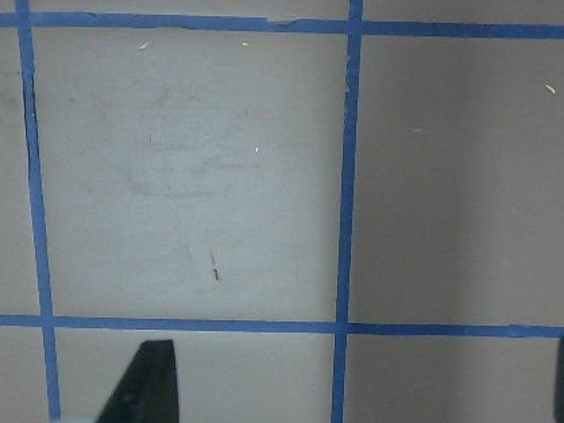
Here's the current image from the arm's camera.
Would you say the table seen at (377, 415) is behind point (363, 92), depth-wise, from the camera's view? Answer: yep
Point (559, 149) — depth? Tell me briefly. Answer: Looks like 47 centimetres.
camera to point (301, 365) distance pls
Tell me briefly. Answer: That's 53 centimetres.
